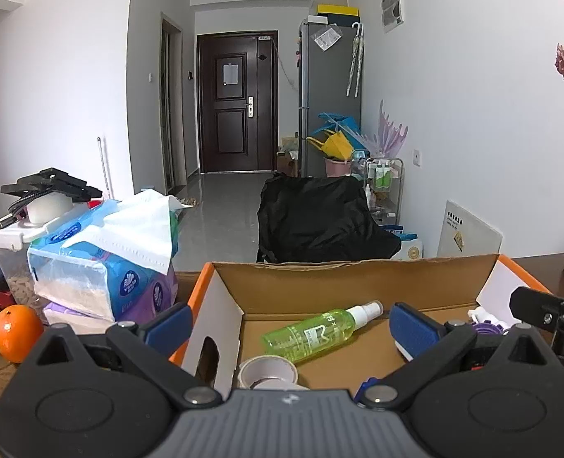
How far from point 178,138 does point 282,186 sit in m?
2.690

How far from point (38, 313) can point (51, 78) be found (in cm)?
280.8

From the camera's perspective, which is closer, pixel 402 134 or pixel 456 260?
pixel 456 260

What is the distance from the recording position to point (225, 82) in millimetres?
4086

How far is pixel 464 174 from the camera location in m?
1.150

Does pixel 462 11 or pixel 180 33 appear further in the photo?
pixel 180 33

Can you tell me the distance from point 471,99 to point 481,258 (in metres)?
1.086

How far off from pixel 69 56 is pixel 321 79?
2293mm

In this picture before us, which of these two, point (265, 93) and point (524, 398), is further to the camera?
point (265, 93)

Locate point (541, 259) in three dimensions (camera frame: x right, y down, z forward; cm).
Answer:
(47.3, 5.7, 41.5)

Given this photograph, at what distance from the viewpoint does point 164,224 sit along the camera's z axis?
26.2 centimetres

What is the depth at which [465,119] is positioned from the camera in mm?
1094

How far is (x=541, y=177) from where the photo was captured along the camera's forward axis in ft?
2.281

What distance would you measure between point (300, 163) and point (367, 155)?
3.277 feet

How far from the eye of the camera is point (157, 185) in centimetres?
297.0

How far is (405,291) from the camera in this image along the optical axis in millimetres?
310

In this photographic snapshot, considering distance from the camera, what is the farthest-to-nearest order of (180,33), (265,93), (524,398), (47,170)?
(265,93), (180,33), (47,170), (524,398)

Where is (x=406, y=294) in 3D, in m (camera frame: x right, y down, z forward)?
(0.134, 0.071, 0.311)

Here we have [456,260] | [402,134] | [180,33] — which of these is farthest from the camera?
[180,33]

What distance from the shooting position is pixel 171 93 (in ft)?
11.151

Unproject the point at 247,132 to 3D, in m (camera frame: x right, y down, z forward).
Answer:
(-0.511, -1.408, 4.374)

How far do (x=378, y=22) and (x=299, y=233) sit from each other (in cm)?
186.3

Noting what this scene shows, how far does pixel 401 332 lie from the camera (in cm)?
12.2
